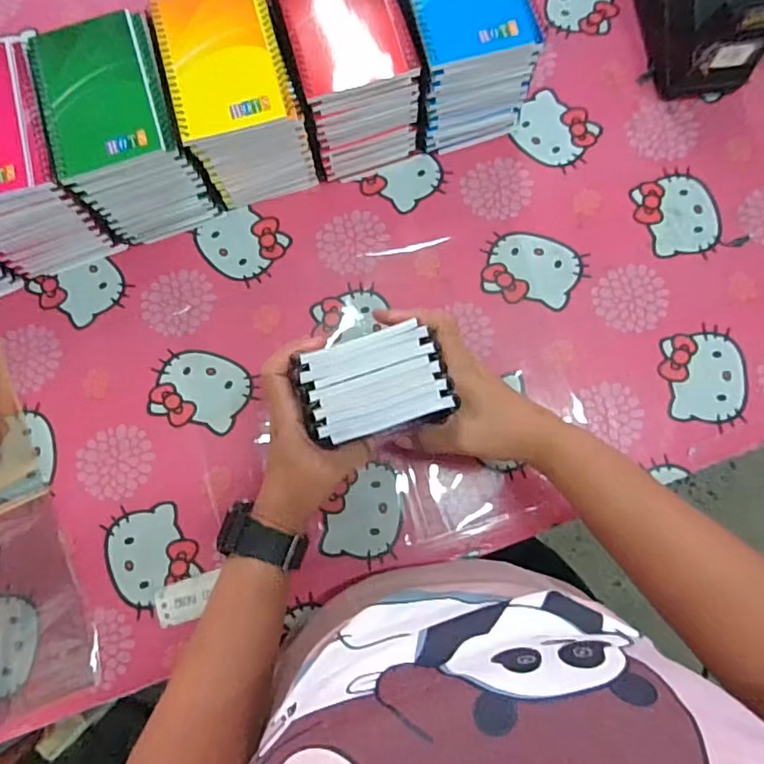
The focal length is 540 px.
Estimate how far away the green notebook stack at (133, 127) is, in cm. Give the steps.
Opposite edges: (74, 24), (156, 240)
Physical size ~ 20.1 cm
Size in the image = sqrt((156 - 74)**2 + (240 - 24)**2) = 231 px
Depth = focal length * physical size / size in the image = 540 * 20.1 / 231 = 47.0 cm
